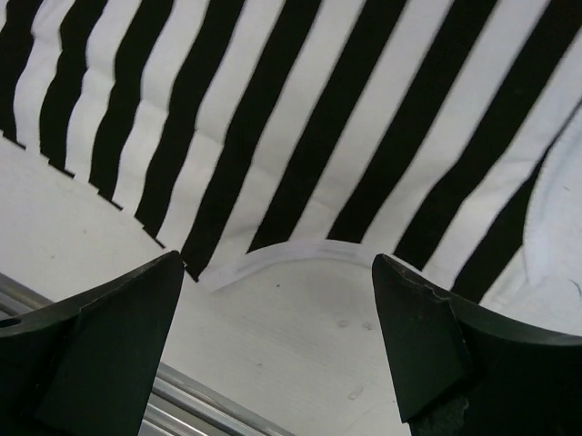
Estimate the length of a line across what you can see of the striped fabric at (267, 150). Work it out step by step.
True size ≈ 31.4 cm
Edge pixels: (28, 150), (546, 150)
Size in pixels = 546 - 28 = 518 px
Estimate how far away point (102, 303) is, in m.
0.090
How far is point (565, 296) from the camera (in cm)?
19.8
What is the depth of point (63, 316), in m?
0.081
